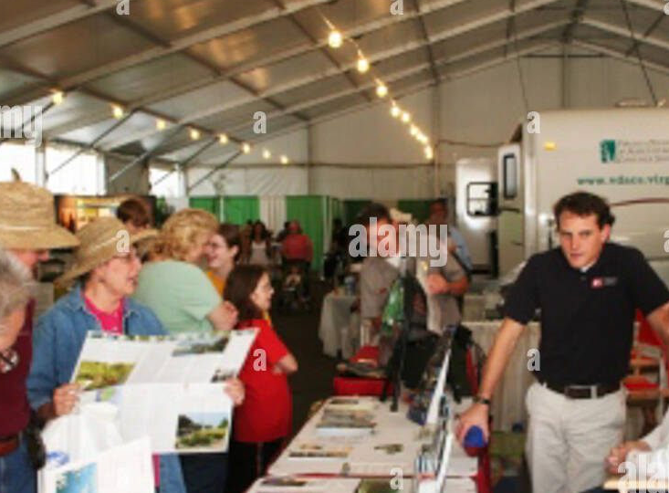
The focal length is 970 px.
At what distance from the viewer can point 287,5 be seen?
12.8m

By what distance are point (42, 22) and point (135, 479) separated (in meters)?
10.2

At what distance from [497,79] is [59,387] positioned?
21.7m

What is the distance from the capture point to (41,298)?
35.5 feet

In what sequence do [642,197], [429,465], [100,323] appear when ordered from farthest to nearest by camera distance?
[642,197] > [100,323] > [429,465]

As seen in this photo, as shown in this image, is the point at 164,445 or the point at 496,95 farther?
the point at 496,95

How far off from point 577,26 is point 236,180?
30.0 ft

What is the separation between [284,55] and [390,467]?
13.0 metres

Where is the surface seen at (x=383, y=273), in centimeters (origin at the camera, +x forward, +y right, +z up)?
(589, 30, -16)

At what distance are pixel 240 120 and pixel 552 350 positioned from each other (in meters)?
17.8

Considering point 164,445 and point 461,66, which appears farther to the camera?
point 461,66

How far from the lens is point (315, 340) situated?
12.4m

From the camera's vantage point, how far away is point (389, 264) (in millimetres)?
5897

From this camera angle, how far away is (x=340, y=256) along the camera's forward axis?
1459 centimetres

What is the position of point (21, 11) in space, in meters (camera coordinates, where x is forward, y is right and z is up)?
(10.74, -3.34, 2.51)

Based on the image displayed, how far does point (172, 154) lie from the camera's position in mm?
23502

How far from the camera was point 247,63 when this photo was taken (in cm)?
1590

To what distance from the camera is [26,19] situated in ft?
36.1

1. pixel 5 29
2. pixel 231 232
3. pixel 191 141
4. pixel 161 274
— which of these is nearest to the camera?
pixel 161 274

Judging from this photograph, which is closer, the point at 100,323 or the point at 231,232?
the point at 100,323

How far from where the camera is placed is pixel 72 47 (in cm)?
1267

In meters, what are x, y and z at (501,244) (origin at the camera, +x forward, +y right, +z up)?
(11.69, 2.03, 0.03)

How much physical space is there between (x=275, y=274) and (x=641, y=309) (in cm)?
1379
